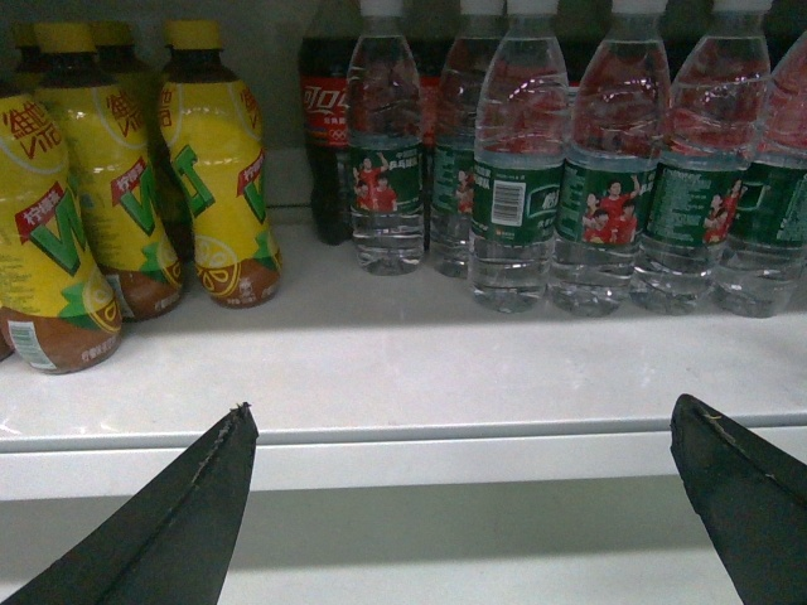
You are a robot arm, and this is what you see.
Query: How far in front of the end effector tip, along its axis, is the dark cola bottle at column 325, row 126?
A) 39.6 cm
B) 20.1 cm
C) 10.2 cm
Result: A)
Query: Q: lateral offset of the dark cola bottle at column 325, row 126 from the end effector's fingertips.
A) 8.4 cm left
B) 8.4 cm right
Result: A)
